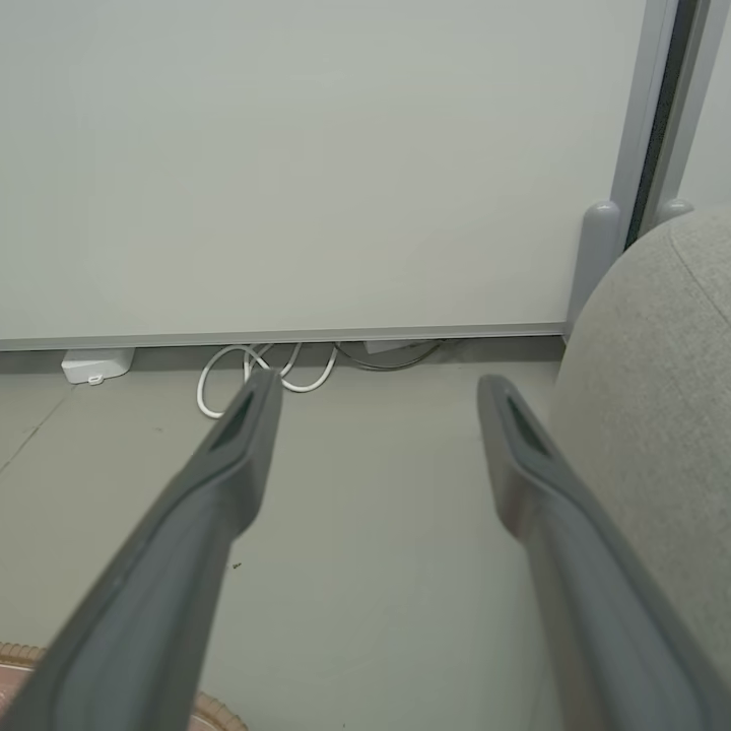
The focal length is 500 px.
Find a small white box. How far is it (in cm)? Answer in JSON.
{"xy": [97, 363], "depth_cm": 75.4}
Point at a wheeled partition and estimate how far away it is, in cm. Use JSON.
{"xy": [194, 151], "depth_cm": 54.6}
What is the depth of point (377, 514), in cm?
54.1
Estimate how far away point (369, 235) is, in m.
0.597
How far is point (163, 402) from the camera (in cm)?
71.0
